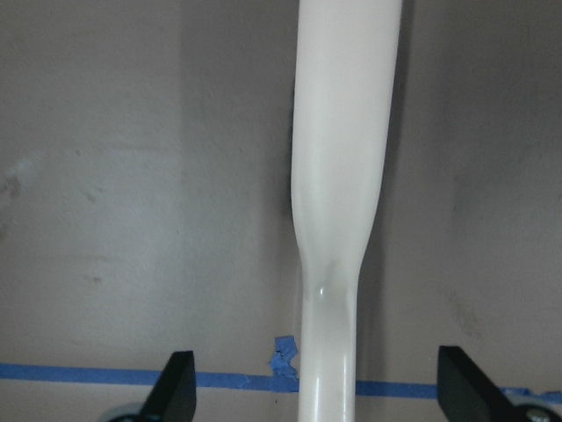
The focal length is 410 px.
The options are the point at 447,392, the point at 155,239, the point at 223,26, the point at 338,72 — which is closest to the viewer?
the point at 447,392

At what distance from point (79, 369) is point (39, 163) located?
0.440ft

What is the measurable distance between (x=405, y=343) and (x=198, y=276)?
0.462 ft

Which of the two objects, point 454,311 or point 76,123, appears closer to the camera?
point 76,123

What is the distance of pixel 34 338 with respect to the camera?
262 millimetres

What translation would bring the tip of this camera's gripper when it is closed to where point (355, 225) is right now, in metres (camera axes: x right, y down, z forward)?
(0.025, -0.050, 0.047)

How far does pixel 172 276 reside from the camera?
0.840ft

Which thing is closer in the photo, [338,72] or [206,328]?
[338,72]

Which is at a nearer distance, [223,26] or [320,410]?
[320,410]

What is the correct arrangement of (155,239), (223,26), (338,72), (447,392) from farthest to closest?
1. (155,239)
2. (223,26)
3. (338,72)
4. (447,392)

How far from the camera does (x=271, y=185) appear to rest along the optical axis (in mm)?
247

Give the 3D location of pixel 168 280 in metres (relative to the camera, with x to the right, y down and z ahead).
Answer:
(-0.072, 0.044, 0.257)

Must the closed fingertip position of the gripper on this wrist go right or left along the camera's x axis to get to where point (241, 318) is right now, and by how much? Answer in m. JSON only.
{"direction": "left", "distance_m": 0.039}

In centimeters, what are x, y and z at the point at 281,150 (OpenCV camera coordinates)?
(-0.1, -3.6, 24.4)

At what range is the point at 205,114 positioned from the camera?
0.240 m

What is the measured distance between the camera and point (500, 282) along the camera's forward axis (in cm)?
26.0

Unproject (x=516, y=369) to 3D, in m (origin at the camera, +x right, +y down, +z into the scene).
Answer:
(0.156, 0.106, 0.271)

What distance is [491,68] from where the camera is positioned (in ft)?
0.776

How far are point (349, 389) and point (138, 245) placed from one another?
0.486 ft

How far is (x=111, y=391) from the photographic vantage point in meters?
0.269

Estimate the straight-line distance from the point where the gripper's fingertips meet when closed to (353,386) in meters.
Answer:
0.069

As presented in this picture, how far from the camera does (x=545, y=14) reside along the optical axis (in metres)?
0.232

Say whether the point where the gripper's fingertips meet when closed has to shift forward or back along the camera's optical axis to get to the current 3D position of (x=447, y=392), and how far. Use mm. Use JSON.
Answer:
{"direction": "back", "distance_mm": 23}

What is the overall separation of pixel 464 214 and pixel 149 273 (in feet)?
0.651

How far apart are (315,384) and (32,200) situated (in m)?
0.197

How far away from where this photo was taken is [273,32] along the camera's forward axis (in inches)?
9.14

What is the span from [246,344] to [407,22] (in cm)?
21.8
